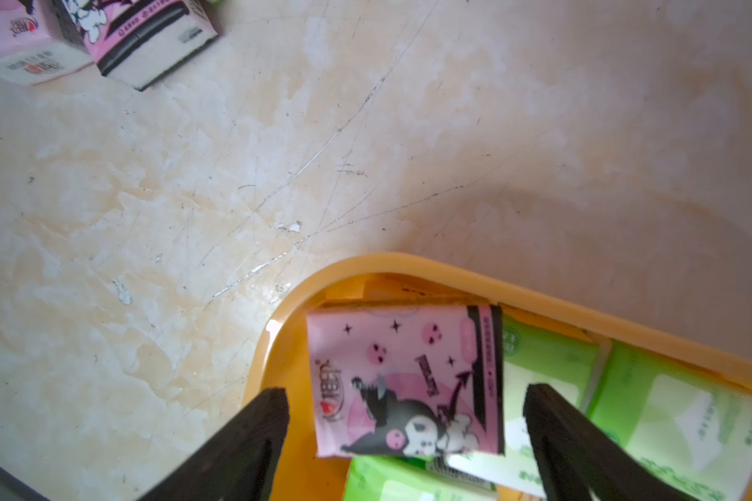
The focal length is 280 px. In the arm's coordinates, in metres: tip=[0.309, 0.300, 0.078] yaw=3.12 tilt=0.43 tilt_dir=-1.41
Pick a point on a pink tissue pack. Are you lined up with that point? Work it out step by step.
Pink tissue pack: at (406, 377)
Going straight down, the gripper lands at: (404, 400)
Offset right in the image ≈ 0.001 m
Offset up in the image ≈ 0.008 m
Image right, in the arm's axes = (cos(yaw), sin(yaw)) = (cos(3.12), sin(3.12)) = (-1.000, 0.022)
Image up, in the arm's axes = (-sin(yaw), cos(yaw)) = (-0.022, -1.000)
Move = offset right · image right + offset up · image up = 0.001 · (-1.000, 0.022) + 0.008 · (-0.022, -1.000) = (-0.001, -0.008) m
Target = tip + move = (0.309, 0.300) + (-0.001, -0.008) = (0.308, 0.292) m
Distance to move = √((-0.001)² + (-0.008)²) = 0.008 m
Lined up (within 0.02 m)? 0.008 < 0.02, so yes
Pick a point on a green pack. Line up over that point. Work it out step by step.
Green pack: at (384, 480)
Going straight down, the gripper lands at: (404, 400)
Offset right in the image ≈ -0.012 m
Offset up in the image ≈ -0.054 m
Image right, in the arm's axes = (cos(yaw), sin(yaw)) = (cos(3.12), sin(3.12)) = (-1.000, 0.022)
Image up, in the arm's axes = (-sin(yaw), cos(yaw)) = (-0.022, -1.000)
Move = offset right · image right + offset up · image up = -0.012 · (-1.000, 0.022) + (-0.054) · (-0.022, -1.000) = (0.013, 0.054) m
Target = tip + move = (0.309, 0.300) + (0.013, 0.054) = (0.322, 0.354) m
Distance to move = √(0.013² + 0.054²) = 0.056 m
Lined up already (within 0.02 m)? 0.056 ≥ 0.02, so no
